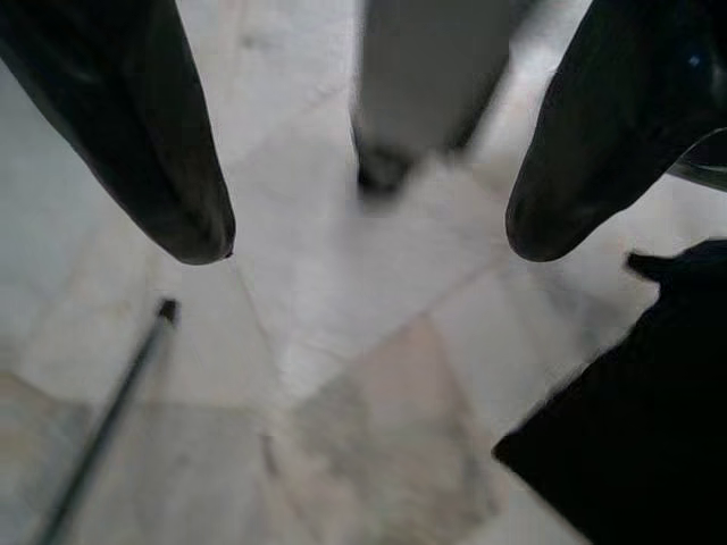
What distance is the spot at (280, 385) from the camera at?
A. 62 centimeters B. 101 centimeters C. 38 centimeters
A
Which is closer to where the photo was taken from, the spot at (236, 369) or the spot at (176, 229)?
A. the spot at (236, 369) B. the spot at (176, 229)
B
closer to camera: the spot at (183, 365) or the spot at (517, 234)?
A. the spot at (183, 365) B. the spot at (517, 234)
B
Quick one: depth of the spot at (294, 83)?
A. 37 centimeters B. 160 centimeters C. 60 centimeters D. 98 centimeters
C
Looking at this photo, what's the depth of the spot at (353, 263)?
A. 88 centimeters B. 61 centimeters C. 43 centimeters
B
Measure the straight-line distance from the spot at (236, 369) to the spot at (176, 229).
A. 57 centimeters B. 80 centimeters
A
